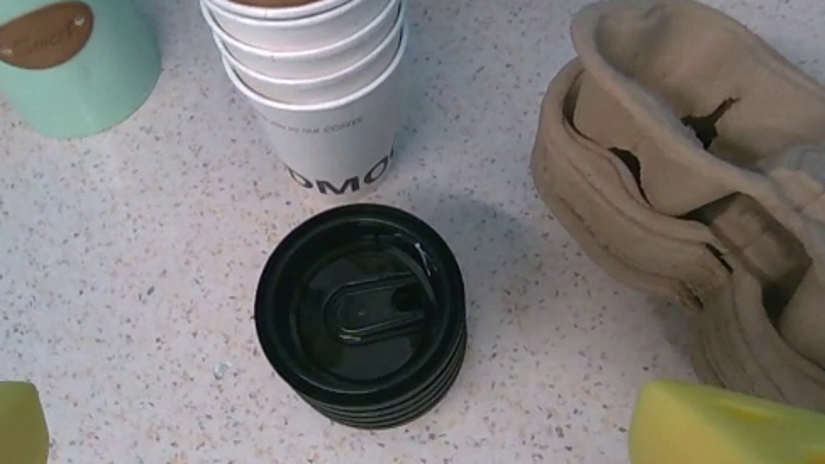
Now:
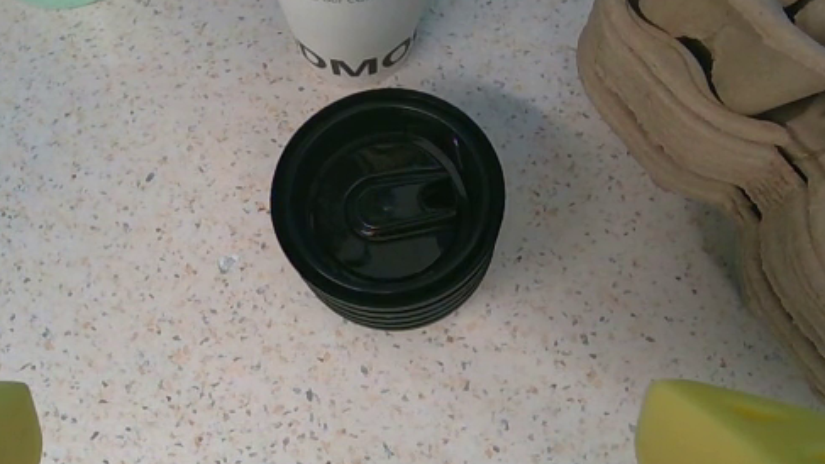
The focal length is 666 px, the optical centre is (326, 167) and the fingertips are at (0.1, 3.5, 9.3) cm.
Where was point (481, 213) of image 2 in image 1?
[445, 314]
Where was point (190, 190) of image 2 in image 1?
[187, 301]
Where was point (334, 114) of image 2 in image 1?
[311, 229]
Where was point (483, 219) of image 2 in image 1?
[446, 319]
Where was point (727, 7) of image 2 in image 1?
[635, 125]
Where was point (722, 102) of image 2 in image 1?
[651, 205]
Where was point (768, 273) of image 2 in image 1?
[711, 361]
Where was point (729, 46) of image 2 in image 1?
[648, 156]
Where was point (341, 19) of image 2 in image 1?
[320, 146]
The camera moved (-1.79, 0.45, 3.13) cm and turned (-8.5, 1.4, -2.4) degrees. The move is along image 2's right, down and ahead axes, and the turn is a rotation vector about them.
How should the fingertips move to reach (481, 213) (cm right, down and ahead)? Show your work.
In image 1: (445, 314)
Lens distortion: small
Corrected for the turn = (445, 314) rotated by (8.5, -1.4, 2.4) degrees = (422, 217)
Disparity in x = 422 - 481 = -59 px
Pixels from centre = 422 - 326 = 96 px
Depth = (focal length * move right - pixels from centre * move ahead) / disparity = (666 * (-1.79) - 96 * 3.13) / (-59) = (-1192.14 - 300.48) / (-59) = -1492.62 / (-59) = 25.3 cm
Right of the camera = (x - centre x) * depth / focal length = (481 - 326) * 25.3 / 666 = 5.9 cm
Down from the camera = (y - centre y) * depth / focal length = (213 - 167) * 25.3 / 666 = 1.7 cm
Offset = (right, down, depth) - fingertips = (5.9, 1.7, 25.3) - (0.1, 3.5, 9.3) = (5.8, -1.8, 16.0) cm
Between the fingers? no
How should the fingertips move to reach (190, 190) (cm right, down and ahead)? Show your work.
In image 1: (187, 301)
Lens distortion: small
Corrected for the turn = (187, 301) rotated by (8.5, -1.4, 2.4) degrees = (169, 195)
Disparity in x = 169 - 190 = -21 px
Pixels from centre = 169 - 326 = -157 px
Depth = (focal length * move right - pixels from centre * move ahead) / disparity = (666 * (-1.79) - (-157) * 3.13) / (-21) = (-1192.14 - (-491.41)) / (-21) = -700.73 / (-21) = 33.4 cm
Right of the camera = (x - centre x) * depth / focal length = (190 - 326) * 33.4 / 666 = -6.8 cm
Down from the camera = (y - centre y) * depth / focal length = (190 - 167) * 33.4 / 666 = 1.2 cm
Offset = (right, down, depth) - fingertips = (-6.8, 1.2, 33.4) - (0.1, 3.5, 9.3) = (-6.9, -2.3, 24.1) cm
Between the fingers? no
